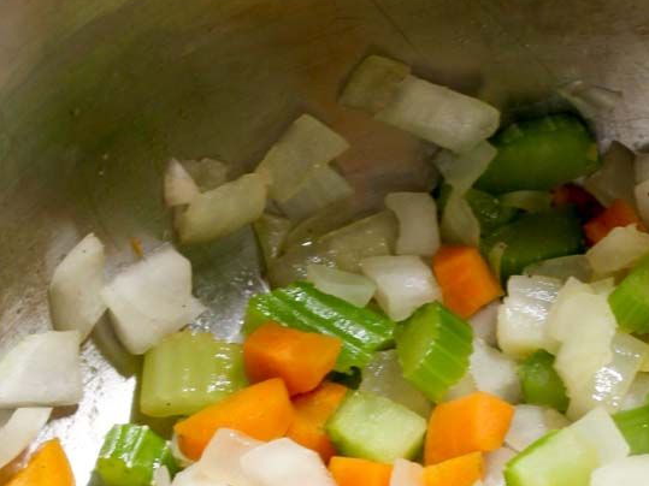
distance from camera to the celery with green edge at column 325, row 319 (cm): 44.6
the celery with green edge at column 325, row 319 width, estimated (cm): 0.9
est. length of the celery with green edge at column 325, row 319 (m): 0.019
